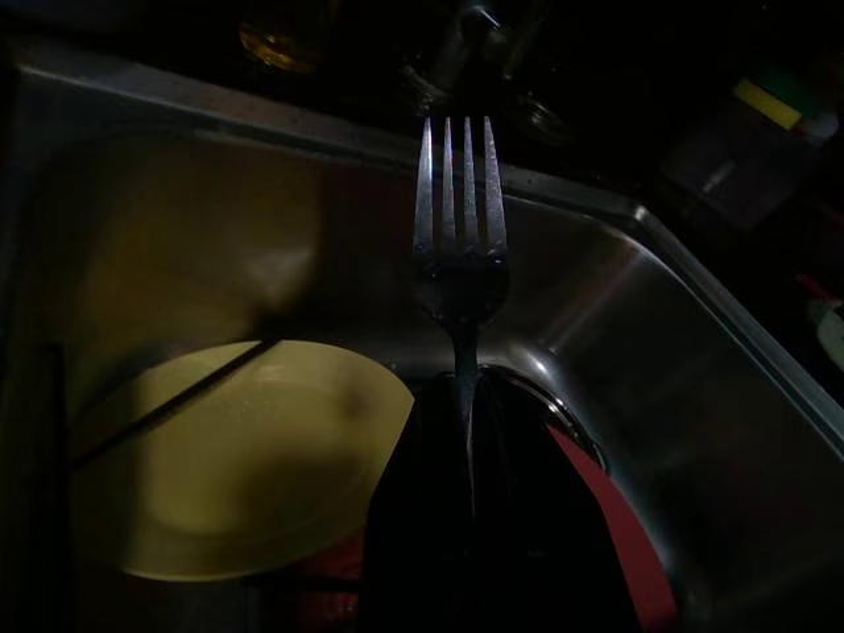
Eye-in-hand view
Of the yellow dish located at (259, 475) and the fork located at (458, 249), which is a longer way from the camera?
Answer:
yellow dish
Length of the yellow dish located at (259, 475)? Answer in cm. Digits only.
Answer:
19.0
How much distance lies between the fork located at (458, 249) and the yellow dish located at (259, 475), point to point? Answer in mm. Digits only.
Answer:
239
